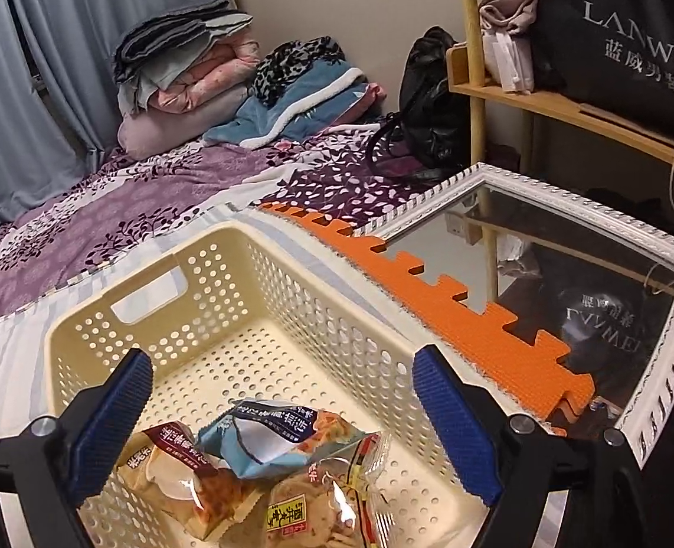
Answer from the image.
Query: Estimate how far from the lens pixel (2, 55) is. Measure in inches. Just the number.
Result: 30.1
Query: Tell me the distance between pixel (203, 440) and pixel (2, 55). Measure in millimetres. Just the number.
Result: 1649
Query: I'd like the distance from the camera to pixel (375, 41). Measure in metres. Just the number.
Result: 0.959
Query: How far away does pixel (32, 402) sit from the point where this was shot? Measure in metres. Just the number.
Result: 0.286
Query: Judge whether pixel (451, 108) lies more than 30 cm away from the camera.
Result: yes
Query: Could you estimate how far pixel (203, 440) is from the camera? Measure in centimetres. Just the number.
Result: 19.0
